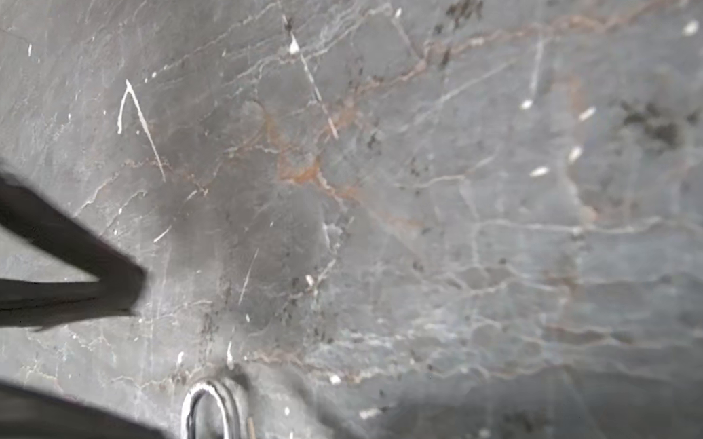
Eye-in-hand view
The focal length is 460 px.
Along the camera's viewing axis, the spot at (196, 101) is 17.2 cm out.
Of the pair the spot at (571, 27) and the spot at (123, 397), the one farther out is the spot at (123, 397).
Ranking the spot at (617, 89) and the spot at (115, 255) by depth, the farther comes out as the spot at (115, 255).
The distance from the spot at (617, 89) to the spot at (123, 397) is 18.7 cm.
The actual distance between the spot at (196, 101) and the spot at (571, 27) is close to 12.7 cm.
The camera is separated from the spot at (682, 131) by 8.4 cm.
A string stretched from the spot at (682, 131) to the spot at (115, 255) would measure 13.0 cm.
